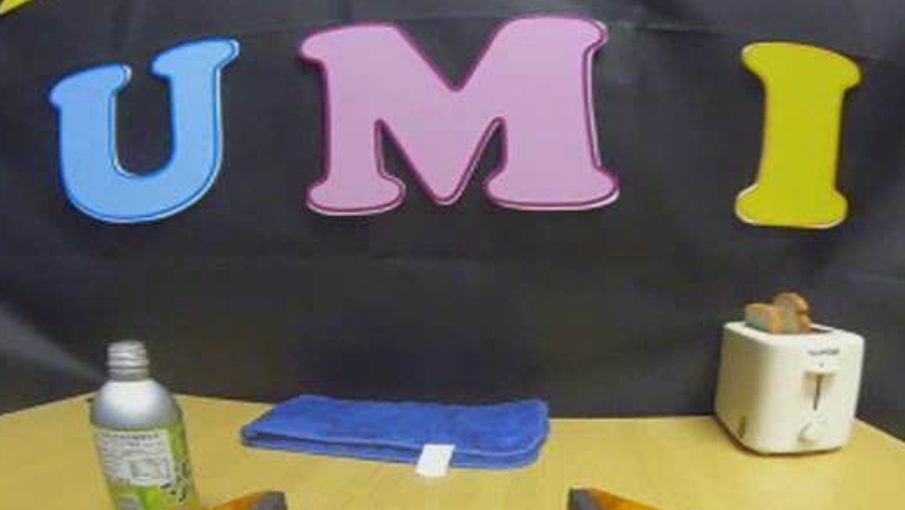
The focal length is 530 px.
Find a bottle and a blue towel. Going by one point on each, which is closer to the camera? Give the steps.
Bottle: pixel (134, 408), depth: about 28.7 cm
Blue towel: pixel (321, 425), depth: about 60.5 cm
Compare the depths: 28.7 < 60.5
Answer: bottle
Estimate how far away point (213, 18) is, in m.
0.533
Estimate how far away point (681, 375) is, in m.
0.606
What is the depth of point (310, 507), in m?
0.434
